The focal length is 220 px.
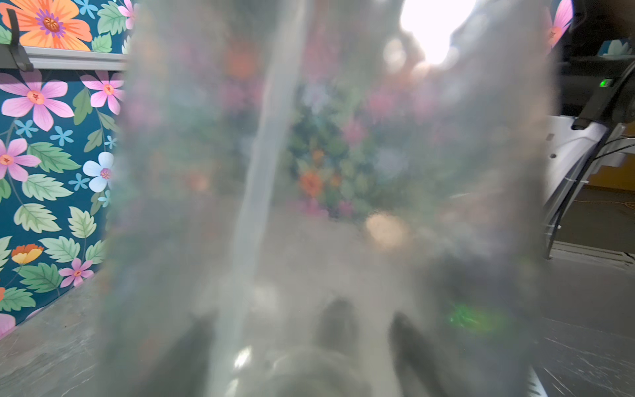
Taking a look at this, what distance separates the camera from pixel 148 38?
0.41 meters

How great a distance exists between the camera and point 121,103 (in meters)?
0.40

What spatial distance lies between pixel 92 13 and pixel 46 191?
34.6 centimetres

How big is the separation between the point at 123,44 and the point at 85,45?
0.256 ft

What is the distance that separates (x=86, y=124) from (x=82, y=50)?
0.14 m

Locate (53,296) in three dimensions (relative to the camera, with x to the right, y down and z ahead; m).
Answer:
(-0.538, 0.191, 0.468)

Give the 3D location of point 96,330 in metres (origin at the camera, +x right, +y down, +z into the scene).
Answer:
(-0.377, 0.220, 0.395)

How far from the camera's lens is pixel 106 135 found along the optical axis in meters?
0.51

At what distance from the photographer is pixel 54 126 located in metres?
0.43

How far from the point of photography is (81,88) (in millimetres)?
454

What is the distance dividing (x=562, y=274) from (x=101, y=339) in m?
1.01

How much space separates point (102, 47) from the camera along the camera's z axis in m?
0.47

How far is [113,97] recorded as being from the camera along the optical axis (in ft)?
1.67

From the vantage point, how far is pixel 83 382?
0.33 meters

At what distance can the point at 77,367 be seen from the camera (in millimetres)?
343

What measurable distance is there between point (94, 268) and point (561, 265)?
1180 mm

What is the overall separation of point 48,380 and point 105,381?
0.08 metres

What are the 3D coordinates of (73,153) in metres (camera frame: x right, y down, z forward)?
(-0.486, -0.092, 0.460)
